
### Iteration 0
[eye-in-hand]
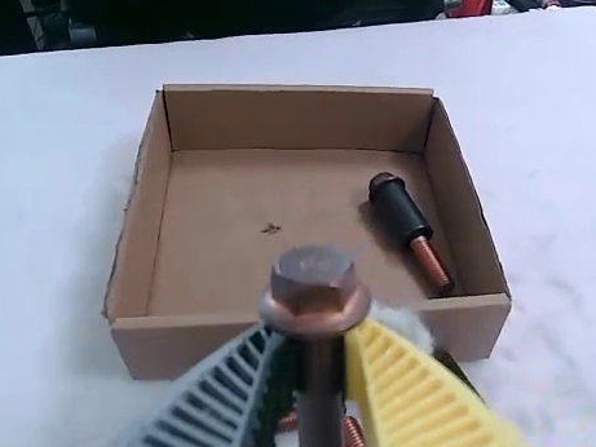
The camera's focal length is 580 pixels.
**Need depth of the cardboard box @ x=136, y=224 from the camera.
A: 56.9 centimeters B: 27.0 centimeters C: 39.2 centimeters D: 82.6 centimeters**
B

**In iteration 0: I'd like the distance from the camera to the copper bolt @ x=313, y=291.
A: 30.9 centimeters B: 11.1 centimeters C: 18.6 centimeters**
B

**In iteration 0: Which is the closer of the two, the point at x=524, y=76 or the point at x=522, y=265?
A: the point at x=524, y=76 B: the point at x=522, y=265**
B


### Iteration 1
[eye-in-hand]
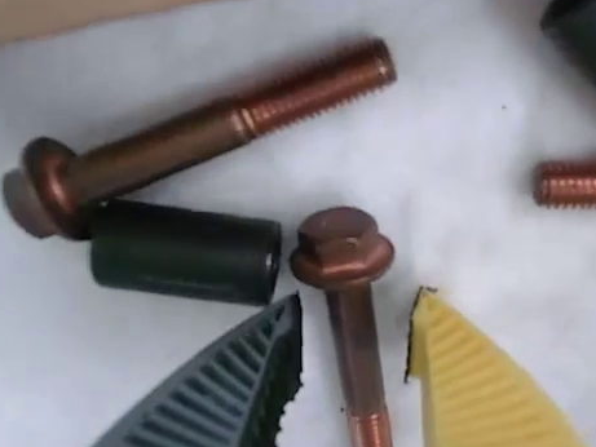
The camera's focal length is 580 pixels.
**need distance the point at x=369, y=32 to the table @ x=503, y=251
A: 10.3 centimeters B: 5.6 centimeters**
B

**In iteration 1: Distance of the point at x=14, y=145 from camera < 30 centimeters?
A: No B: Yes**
B

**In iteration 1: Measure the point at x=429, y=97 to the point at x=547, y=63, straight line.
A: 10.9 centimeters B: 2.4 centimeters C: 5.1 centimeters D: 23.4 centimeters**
B

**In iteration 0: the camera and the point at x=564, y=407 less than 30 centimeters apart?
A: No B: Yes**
B

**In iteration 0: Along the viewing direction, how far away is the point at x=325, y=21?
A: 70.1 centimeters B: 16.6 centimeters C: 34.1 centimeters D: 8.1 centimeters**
A

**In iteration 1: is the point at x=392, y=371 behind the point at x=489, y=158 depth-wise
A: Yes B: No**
A

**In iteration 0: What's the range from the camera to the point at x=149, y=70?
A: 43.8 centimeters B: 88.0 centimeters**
A

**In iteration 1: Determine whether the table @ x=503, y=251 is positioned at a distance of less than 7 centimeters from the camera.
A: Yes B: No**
B

